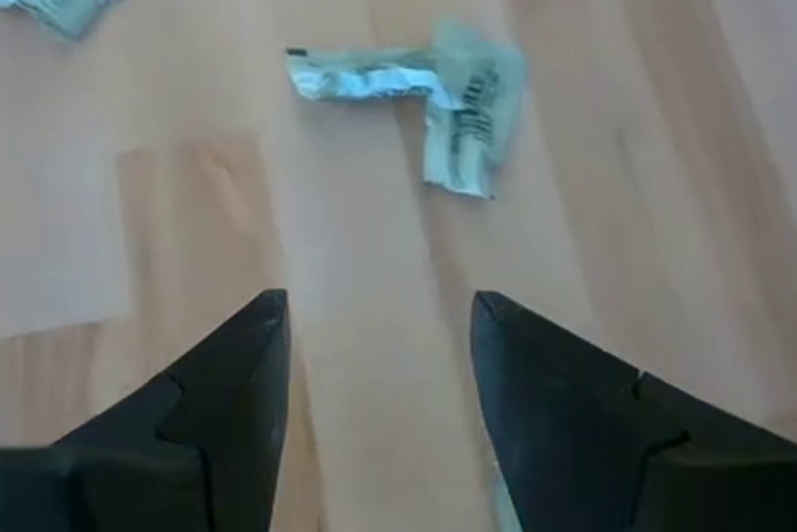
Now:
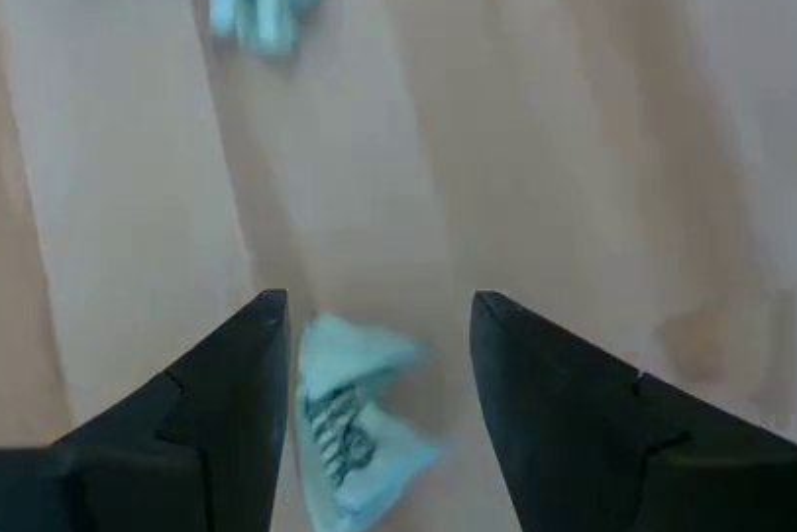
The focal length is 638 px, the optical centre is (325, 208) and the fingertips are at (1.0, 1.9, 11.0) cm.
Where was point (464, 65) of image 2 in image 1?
[612, 211]
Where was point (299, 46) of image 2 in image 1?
[488, 191]
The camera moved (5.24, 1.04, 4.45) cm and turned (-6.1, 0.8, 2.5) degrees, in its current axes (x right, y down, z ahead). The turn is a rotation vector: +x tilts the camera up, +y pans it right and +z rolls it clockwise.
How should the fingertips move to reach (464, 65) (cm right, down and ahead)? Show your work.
Same point in image 1: (612, 211)
Lens distortion: small
Without the rotation = (612, 211) rotated by (6.1, -0.8, -2.5) degrees = (601, 131)
Parallax in x = 601 - 464 = 137 px
Pixels from centre = 601 - 325 = 276 px
Depth = (focal length * move right - pixels from centre * move ahead) / parallax = (638 * 5.24 - 276 * 4.45) / 137 = (3343.12 - 1228.2) / 137 = 2114.92 / 137 = 15.4 cm
Right of the camera = (x - centre x) * depth / focal length = (464 - 325) * 15.4 / 638 = 3.4 cm
Down from the camera = (y - centre y) * depth / focal length = (65 - 208) * 15.4 / 638 = -3.5 cm
From the fingertips = (right, down, depth) - fingertips = (3.4, -3.5, 15.4) - (1.0, 1.9, 11.0) = (2.4, -5.4, 4.4) cm
Would closing now pinch that exact spot? no
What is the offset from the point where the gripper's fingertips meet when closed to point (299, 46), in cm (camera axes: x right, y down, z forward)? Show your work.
Same point in image 1: (488, 191)
Lens distortion: small
Without the rotation = (488, 191) rotated by (6.1, -0.8, -2.5) degrees = (478, 116)
Parallax in x = 478 - 299 = 179 px
Pixels from centre = 478 - 325 = 153 px
Depth = (focal length * move right - pixels from centre * move ahead) / parallax = (638 * 5.24 - 153 * 4.45) / 179 = (3343.12 - 680.85) / 179 = 2662.27 / 179 = 14.9 cm
Right of the camera = (x - centre x) * depth / focal length = (299 - 325) * 14.9 / 638 = -0.6 cm
Down from the camera = (y - centre y) * depth / focal length = (46 - 208) * 14.9 / 638 = -3.8 cm
From the fingertips = (right, down, depth) - fingertips = (-0.6, -3.8, 14.9) - (1.0, 1.9, 11.0) = (-1.6, -5.7, 3.9) cm
Would closing now pinch that exact spot? no
